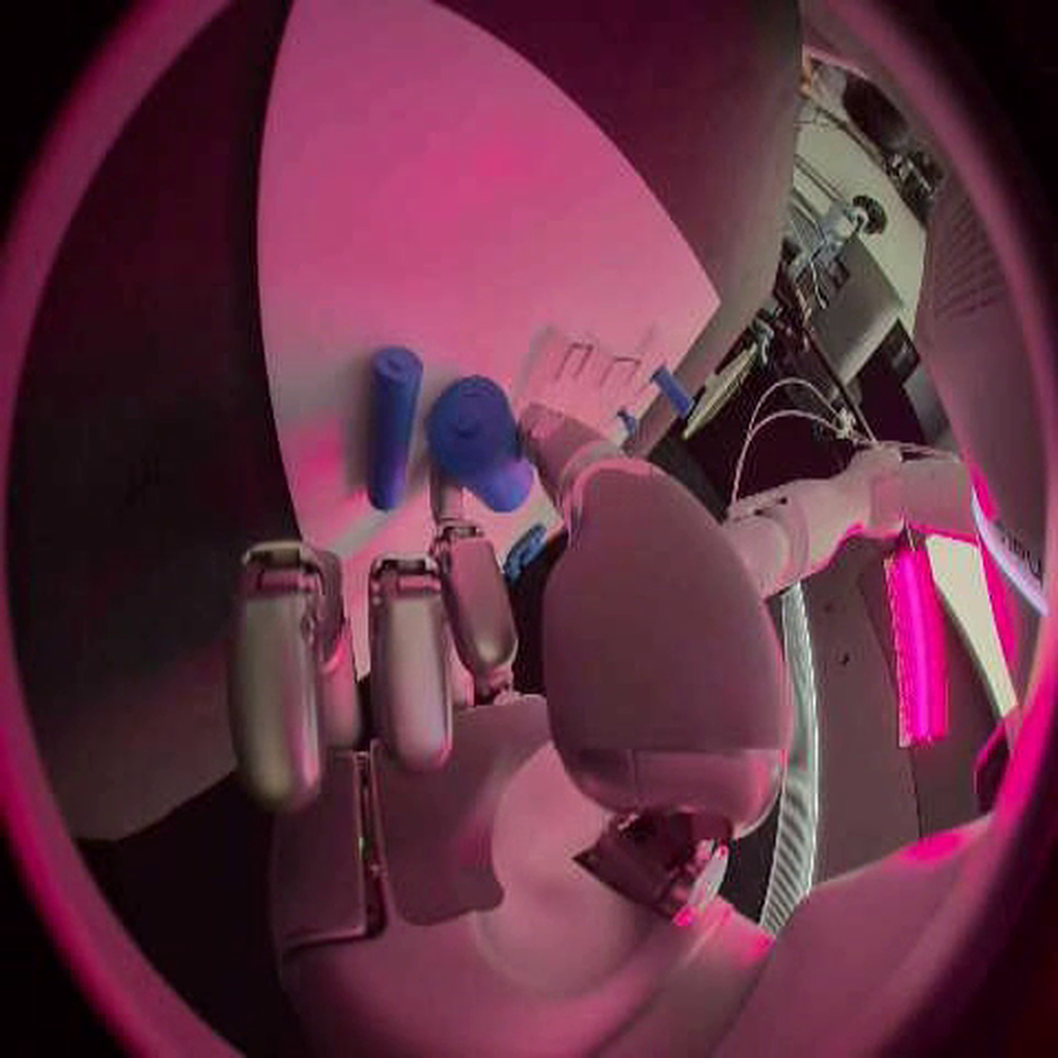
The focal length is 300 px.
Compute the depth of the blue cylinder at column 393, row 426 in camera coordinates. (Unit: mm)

around 82 mm

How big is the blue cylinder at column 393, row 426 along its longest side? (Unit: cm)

around 4.9 cm

